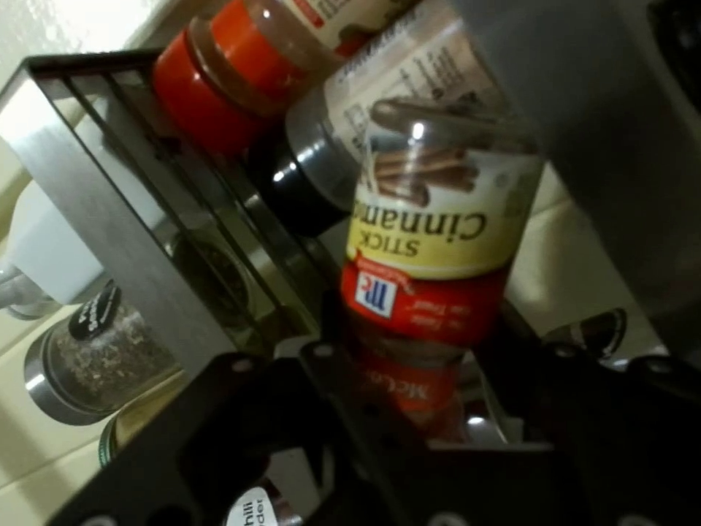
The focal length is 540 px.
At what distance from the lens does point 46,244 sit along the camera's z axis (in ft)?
0.68

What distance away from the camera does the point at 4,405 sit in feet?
1.20

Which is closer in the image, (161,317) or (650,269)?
(650,269)

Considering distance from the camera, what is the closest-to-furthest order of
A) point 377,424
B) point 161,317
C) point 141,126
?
point 377,424, point 161,317, point 141,126

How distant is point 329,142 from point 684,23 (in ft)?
0.32

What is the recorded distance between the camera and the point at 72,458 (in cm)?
36.5

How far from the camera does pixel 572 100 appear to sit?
0.363 feet

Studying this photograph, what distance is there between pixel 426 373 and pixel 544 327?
10.0cm

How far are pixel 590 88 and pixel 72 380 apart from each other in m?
0.19

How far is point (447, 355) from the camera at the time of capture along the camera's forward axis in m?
0.14

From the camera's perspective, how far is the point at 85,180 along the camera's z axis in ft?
0.51

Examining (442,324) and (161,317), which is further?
(161,317)

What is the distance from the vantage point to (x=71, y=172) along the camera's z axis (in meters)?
0.16

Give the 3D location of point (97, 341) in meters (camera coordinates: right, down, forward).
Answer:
(-0.090, 0.028, 0.185)

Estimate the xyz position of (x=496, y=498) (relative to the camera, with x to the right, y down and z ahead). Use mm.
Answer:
(23, 37, 85)

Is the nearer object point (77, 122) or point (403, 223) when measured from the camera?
point (403, 223)

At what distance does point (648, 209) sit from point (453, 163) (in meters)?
0.04

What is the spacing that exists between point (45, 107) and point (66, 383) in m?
0.10

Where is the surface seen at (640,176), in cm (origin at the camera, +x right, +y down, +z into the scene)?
(5.8, -1.7, 11.3)

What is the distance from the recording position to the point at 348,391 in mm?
102

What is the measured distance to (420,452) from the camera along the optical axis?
3.37 inches

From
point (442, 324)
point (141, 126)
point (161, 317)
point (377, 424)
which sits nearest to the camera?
point (377, 424)
